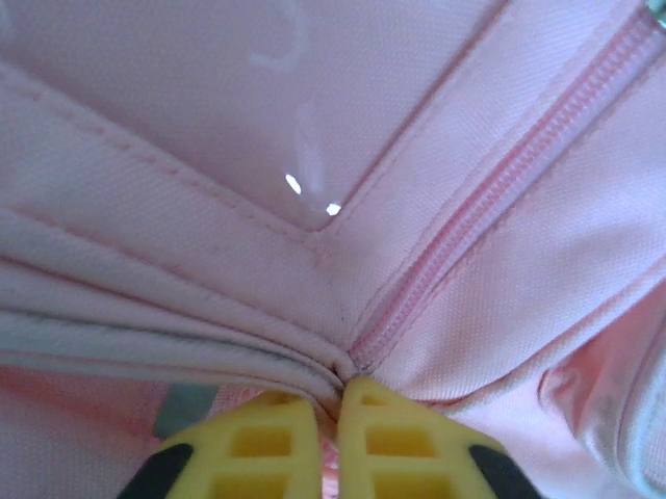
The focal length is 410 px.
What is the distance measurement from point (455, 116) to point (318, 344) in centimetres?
5.8

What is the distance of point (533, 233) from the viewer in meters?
0.094

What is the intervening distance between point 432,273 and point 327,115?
44 millimetres

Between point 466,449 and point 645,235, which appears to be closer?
point 466,449

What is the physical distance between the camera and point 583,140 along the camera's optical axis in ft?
0.290

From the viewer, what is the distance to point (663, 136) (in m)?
0.086

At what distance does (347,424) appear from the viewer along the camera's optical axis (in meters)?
0.070

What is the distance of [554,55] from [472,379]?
0.076 m

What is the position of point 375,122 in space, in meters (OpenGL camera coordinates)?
(0.010, 0.027, -0.085)

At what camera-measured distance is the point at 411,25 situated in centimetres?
7.7

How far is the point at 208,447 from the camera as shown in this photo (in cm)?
6.4

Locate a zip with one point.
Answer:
(500,187)

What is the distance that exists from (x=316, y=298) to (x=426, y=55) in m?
0.056

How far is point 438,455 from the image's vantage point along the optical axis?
0.062 metres

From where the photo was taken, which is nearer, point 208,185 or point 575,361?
point 208,185

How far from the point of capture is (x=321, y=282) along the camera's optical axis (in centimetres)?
9.4

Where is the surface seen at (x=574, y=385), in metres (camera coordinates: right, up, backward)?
(0.075, -0.040, -0.123)

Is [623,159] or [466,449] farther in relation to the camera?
[623,159]
